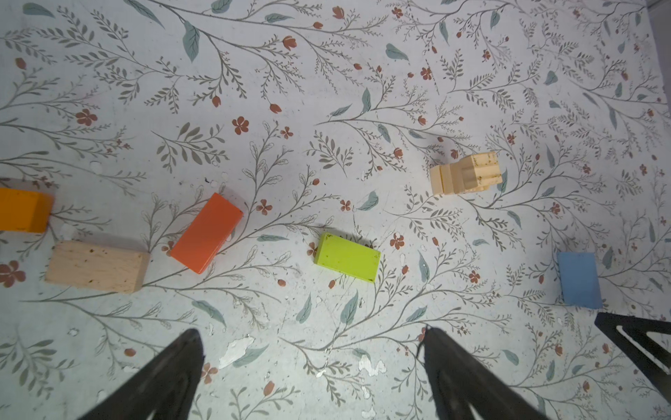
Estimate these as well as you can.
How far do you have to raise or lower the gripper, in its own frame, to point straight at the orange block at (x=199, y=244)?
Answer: In the gripper's own frame, the vertical correction needed to align with the orange block at (x=199, y=244) is 2.7 cm down.
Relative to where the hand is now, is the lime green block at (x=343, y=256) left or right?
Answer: right
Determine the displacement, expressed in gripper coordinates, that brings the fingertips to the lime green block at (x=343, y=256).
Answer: It's 2.7 cm to the right, 5.2 cm down and 12.1 cm forward.
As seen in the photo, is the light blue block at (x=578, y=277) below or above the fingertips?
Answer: In the photo, the light blue block at (x=578, y=277) is above the fingertips.
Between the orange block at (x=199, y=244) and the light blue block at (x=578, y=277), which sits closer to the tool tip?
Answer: Should be the orange block.
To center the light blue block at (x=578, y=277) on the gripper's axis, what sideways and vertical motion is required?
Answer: Aligning the claw with the light blue block at (x=578, y=277) in gripper coordinates takes 32.0 cm to the right and 11.1 cm down.
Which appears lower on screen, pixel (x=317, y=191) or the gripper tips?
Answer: In the image, the gripper tips appear lower than pixel (x=317, y=191).
